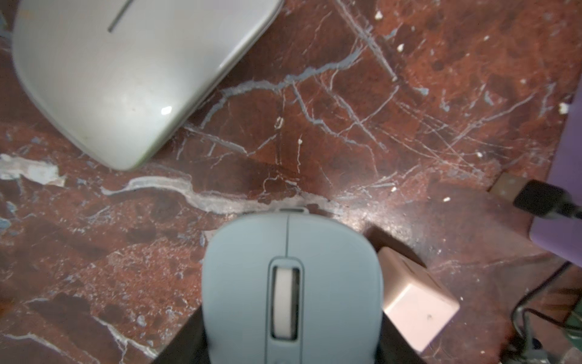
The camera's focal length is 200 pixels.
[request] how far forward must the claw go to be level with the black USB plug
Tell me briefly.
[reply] Roughly 2.1 centimeters.
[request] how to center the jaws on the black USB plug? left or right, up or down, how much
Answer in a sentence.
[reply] Shift 11.1 centimeters right and 4.1 centimeters up.
